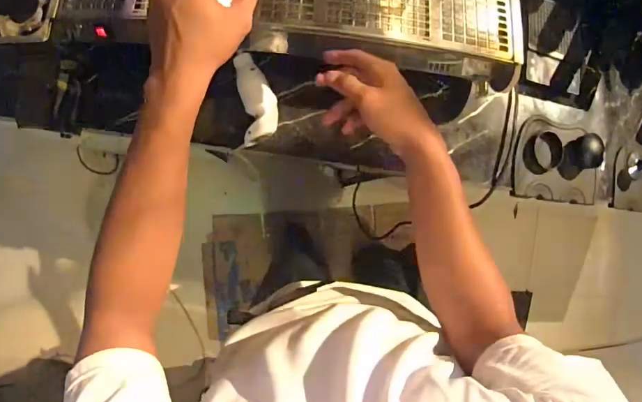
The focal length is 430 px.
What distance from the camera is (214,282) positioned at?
155.6 centimetres

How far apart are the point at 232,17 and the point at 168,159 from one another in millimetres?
138

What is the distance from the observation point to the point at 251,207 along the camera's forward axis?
155.6 cm

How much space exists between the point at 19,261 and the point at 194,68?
1.564m

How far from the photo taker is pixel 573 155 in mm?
713

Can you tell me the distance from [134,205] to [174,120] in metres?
0.082

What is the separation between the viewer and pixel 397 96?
417 mm

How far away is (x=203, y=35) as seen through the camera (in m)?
0.338

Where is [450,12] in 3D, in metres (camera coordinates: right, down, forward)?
(0.192, -0.260, 0.550)

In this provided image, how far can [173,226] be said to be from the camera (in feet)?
1.249

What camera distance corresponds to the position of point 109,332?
1.182 feet

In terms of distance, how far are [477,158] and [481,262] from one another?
1.102ft

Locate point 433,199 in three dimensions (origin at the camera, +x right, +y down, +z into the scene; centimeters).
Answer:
(11.5, 0.0, 42.9)

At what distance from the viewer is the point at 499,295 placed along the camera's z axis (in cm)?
42.7

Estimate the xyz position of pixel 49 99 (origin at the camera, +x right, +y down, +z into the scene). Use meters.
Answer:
(-0.487, -0.176, 0.647)

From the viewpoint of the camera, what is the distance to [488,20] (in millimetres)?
553
